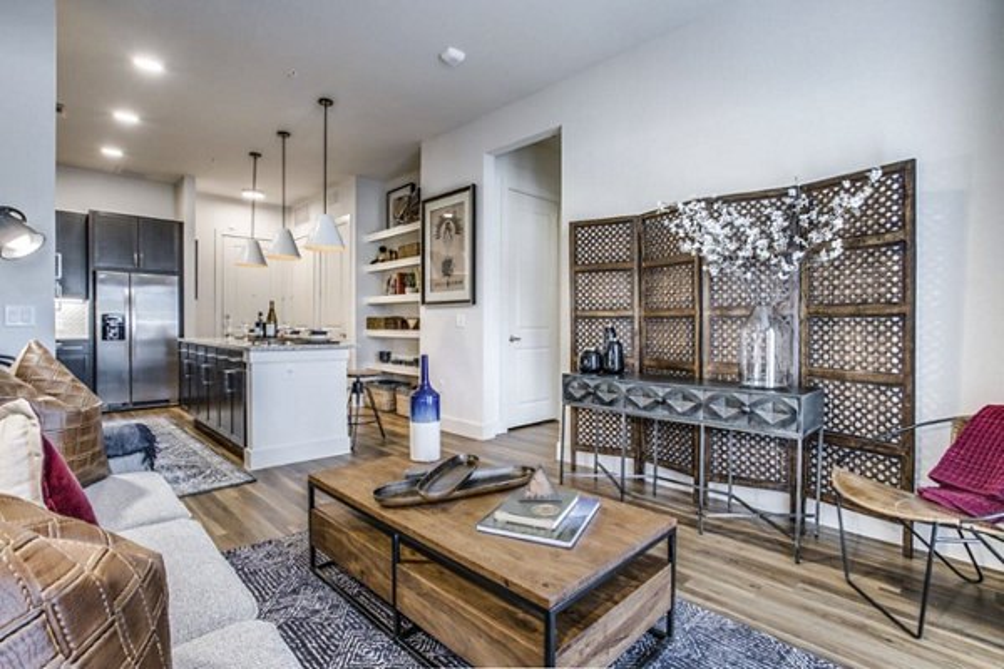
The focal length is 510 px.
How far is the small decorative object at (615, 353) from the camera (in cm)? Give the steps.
Opposite edges: (614, 326), (613, 375)
Real size ~ 32.2 cm
Size in the image = sqrt((614 - 613)**2 + (375 - 326)**2) = 49 px
Depth = focal length * real size / size in the image = 510 * 32.2 / 49 = 335.1 cm
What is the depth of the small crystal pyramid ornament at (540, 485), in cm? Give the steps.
Opposite edges: (522, 492), (557, 492)
Real size ~ 11.9 cm
Size in the image = 557 - 522 = 35 px
Depth = focal length * real size / size in the image = 510 * 11.9 / 35 = 173.4 cm
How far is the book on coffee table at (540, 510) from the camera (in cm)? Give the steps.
Opposite edges: (494, 510), (570, 510)
Real size ~ 24.6 cm
Size in the image = 570 - 494 = 76 px
Depth = focal length * real size / size in the image = 510 * 24.6 / 76 = 165.1 cm
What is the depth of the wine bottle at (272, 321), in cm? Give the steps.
Opposite edges: (269, 300), (271, 338)
Real size ~ 35.3 cm
Size in the image = sqrt((271 - 269)**2 + (338 - 300)**2) = 38 px
Depth = focal length * real size / size in the image = 510 * 35.3 / 38 = 473.8 cm
